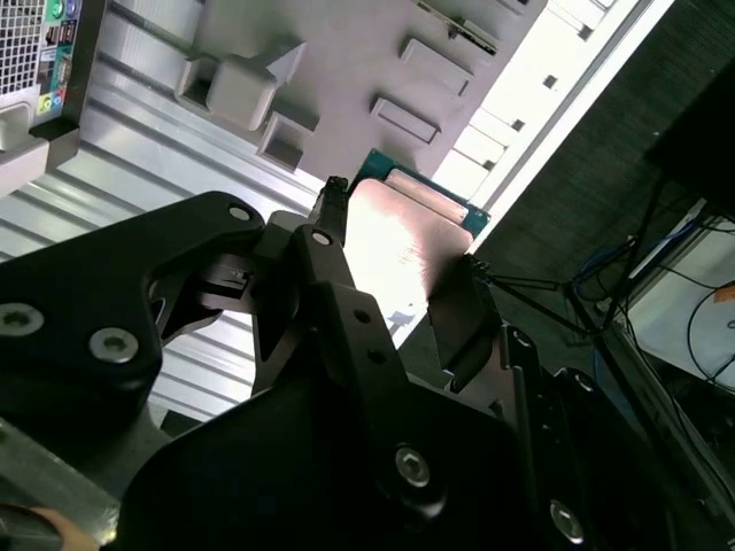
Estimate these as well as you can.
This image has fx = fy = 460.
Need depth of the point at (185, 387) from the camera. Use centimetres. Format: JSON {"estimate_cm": 55.6}
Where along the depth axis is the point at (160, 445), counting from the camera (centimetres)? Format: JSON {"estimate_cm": 6.4}
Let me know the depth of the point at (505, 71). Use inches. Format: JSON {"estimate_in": 13.9}
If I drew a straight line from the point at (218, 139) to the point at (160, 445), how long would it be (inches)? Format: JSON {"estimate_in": 14.5}
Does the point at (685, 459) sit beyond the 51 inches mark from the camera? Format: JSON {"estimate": false}
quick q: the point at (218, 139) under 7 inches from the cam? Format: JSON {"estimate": false}
